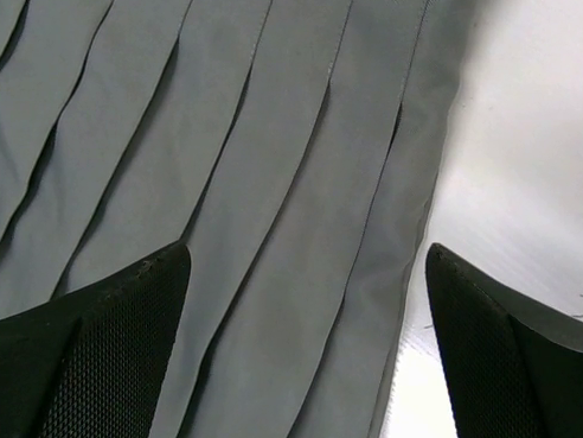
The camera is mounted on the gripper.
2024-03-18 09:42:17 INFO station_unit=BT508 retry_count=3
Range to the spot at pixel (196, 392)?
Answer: That's 12.3 in.
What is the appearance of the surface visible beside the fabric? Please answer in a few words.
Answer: A white surface with dark marks
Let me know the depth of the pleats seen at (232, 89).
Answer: Approximately 10.6 in.
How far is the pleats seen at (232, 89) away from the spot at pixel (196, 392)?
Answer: 7.6 in
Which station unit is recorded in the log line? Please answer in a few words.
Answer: Station unit BT508
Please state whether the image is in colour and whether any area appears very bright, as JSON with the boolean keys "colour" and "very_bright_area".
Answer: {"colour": true, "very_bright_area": true}
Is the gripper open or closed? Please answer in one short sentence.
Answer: The gripper is open.
